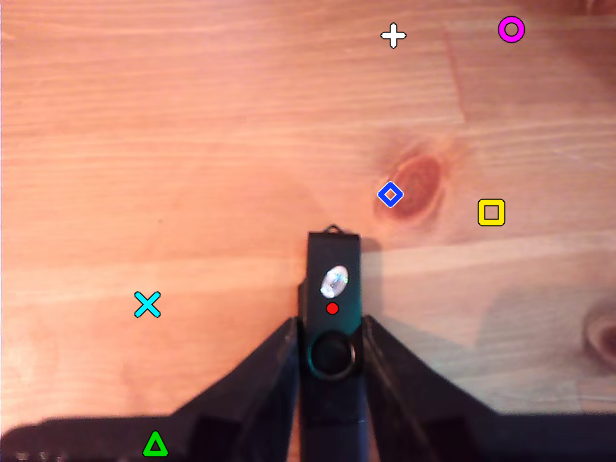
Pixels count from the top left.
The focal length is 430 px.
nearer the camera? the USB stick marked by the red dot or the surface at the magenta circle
USB stick marked by the red dot
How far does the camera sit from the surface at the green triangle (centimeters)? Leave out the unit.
5.5
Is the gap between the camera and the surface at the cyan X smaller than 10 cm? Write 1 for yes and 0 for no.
0
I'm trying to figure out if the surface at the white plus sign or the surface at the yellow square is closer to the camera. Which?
surface at the yellow square
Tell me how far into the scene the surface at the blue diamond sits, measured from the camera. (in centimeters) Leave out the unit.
16.6
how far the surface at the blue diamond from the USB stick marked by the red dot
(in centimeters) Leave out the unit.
5.7
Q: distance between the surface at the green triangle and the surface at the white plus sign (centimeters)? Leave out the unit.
18.6
